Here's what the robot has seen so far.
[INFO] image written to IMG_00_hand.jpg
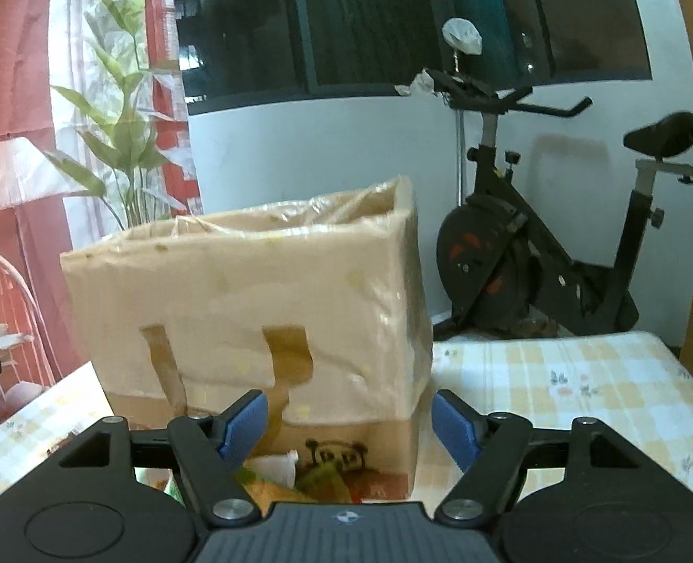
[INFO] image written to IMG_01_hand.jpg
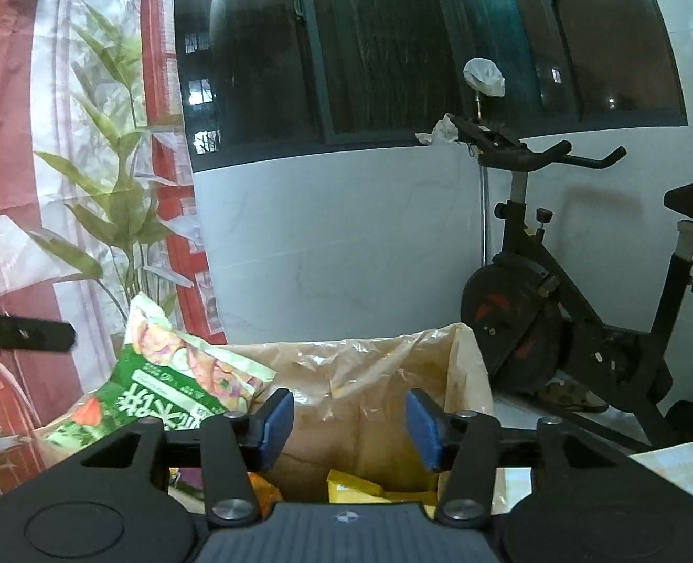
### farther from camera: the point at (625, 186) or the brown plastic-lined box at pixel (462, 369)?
point at (625, 186)

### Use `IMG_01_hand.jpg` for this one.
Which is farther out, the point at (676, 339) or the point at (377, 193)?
point at (377, 193)

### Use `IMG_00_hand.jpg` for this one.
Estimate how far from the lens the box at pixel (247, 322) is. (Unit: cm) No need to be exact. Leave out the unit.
24

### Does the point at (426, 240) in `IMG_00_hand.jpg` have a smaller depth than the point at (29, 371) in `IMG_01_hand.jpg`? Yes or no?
no

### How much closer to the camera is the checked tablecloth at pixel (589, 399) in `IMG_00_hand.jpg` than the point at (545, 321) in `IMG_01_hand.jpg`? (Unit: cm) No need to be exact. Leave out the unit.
80

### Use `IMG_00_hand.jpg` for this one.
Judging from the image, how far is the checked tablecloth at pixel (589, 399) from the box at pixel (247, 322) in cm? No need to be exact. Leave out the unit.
35

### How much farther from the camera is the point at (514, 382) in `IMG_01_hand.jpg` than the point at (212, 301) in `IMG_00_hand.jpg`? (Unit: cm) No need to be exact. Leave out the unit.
106

